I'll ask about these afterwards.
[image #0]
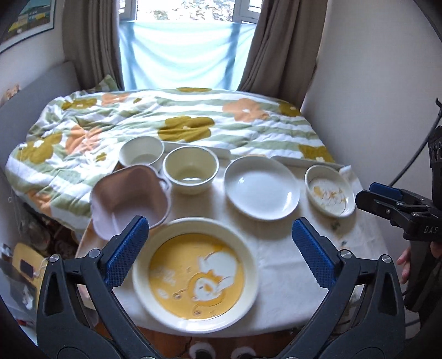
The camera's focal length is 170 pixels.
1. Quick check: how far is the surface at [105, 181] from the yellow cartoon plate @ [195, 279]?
About 24.1 cm
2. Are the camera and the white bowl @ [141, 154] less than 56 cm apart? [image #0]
Yep
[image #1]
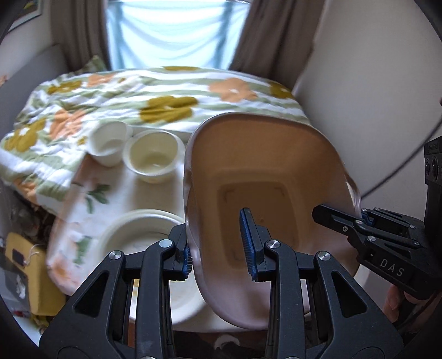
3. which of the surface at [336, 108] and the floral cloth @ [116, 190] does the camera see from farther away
The surface at [336, 108]
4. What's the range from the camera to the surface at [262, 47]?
About 99.7 cm
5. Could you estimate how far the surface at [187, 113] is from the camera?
About 72.5 cm
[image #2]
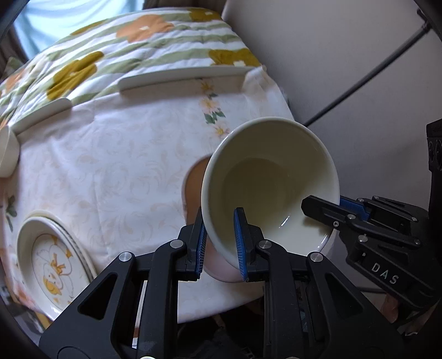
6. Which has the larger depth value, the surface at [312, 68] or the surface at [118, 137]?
The surface at [312, 68]
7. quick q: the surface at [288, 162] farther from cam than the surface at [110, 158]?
Nope
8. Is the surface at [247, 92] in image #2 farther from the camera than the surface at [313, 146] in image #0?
Nope
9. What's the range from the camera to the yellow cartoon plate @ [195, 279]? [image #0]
About 22.8 cm
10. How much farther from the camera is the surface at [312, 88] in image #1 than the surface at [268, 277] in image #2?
92.5 cm
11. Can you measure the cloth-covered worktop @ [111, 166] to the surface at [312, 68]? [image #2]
About 69.0 cm
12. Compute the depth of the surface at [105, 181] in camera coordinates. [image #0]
About 27.1 cm
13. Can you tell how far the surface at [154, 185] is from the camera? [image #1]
About 31.0 cm
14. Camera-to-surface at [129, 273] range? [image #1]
About 6.1 cm
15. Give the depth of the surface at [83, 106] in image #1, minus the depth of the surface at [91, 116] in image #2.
45.0 cm
